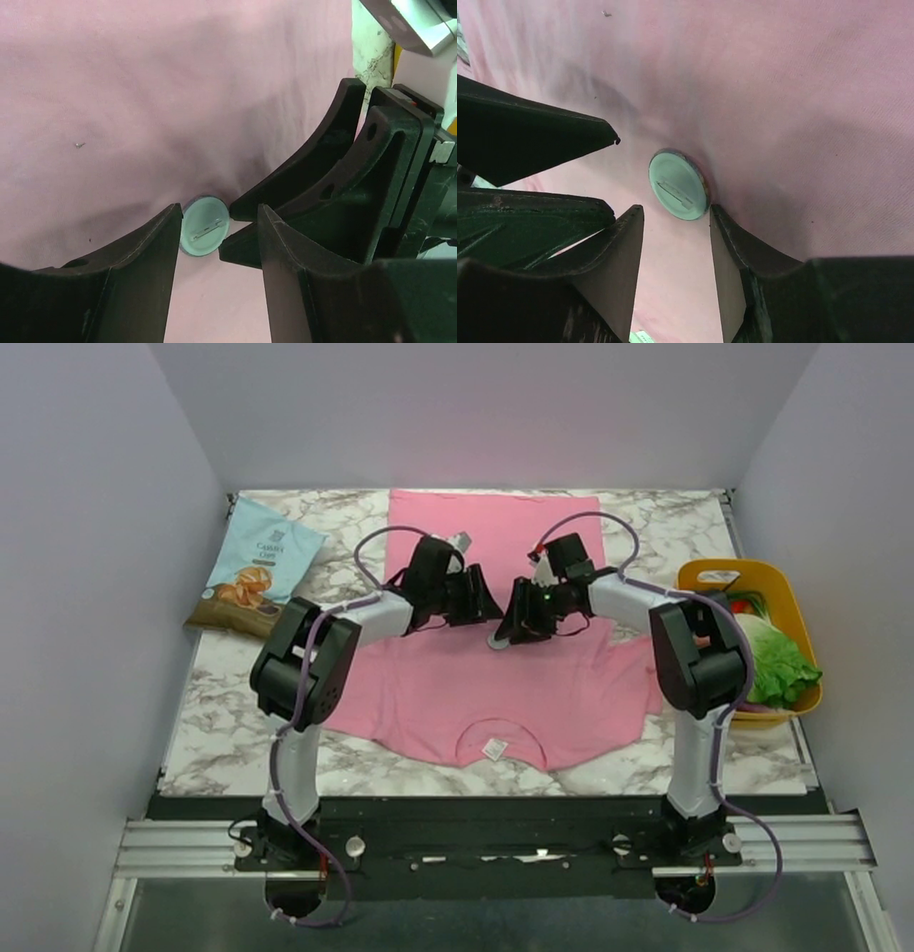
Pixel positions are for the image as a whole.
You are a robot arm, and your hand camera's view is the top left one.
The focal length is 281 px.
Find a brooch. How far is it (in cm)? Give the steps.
Location: (204, 226)
Edge pixels: (202, 256), (208, 195)
Size in pixels = sqrt((208 - 202)^2 + (256 - 195)^2) = 61 px
Physical size ≈ 4.3 cm
Distance = focal length * physical size / size in pixels = 281 * 4.3 / 61 = 19.8 cm
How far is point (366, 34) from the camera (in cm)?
30.9
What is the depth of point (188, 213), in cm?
18.1
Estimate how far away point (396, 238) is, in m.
0.134
